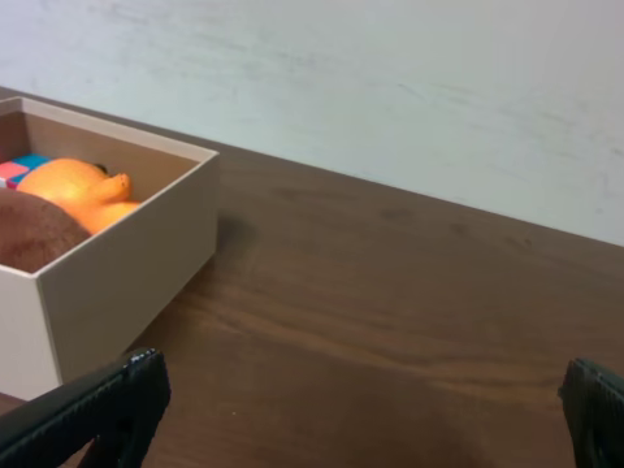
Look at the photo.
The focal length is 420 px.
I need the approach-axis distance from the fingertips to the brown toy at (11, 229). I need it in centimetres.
13.6 centimetres
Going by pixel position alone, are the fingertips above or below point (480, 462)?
above
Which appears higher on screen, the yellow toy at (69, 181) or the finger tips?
the yellow toy at (69, 181)
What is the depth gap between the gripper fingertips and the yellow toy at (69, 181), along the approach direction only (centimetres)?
22.8 centimetres
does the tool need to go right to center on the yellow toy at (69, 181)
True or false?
false
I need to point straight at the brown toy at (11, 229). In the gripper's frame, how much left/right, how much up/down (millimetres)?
193 millimetres left / 23 millimetres down
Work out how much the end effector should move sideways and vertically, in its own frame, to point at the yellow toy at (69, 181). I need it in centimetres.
22.1 centimetres left / 2.4 centimetres down
